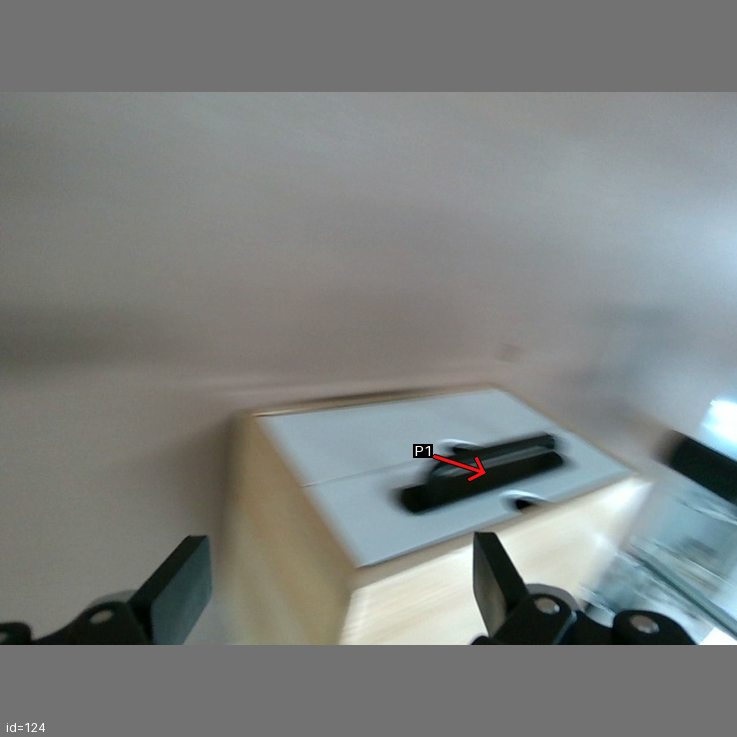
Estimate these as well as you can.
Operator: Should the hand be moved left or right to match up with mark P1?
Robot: right
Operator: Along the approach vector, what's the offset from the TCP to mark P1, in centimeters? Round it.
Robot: 19cm
